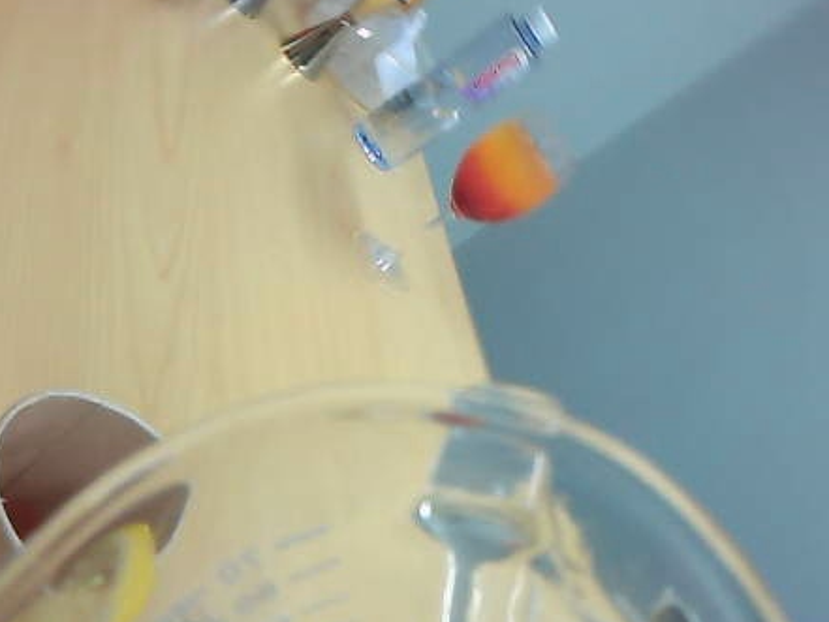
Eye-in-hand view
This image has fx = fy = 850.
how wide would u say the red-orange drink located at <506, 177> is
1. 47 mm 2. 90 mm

2.

